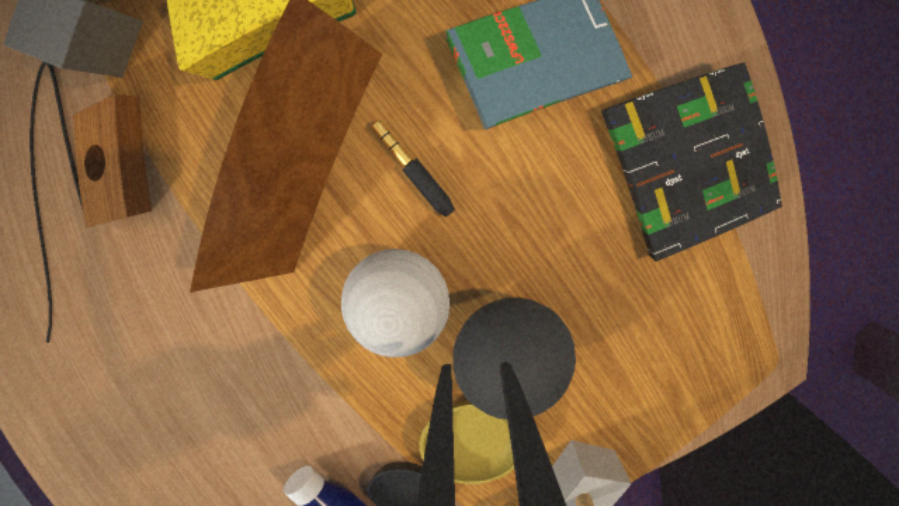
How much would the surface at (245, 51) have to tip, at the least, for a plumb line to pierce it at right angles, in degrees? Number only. 90
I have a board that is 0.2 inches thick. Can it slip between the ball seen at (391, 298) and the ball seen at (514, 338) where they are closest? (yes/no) Yes
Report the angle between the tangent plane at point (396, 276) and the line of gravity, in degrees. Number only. 42
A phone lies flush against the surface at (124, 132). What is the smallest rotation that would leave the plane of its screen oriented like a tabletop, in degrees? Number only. 89
